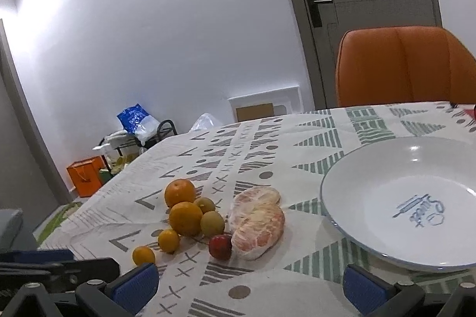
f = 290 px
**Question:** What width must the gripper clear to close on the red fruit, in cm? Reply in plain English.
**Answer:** Width-wise, the red fruit comes in at 2.2 centimeters.

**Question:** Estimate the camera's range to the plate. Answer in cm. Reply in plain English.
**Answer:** The distance from the camera to the plate is 25.7 centimeters.

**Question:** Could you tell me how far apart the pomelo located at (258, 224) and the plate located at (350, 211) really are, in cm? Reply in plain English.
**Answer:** The vector from the pomelo to the plate has a length of 8.6 centimeters.

